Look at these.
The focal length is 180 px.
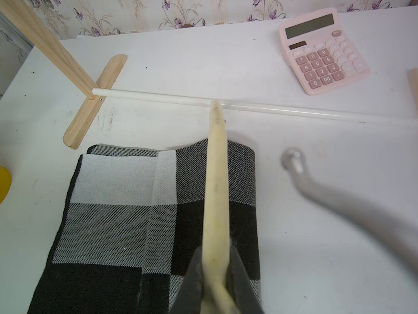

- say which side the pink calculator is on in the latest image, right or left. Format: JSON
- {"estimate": "right"}
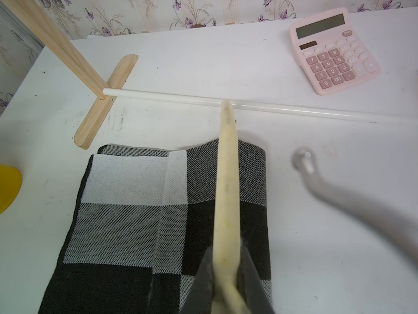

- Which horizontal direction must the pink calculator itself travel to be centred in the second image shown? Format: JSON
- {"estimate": "left"}
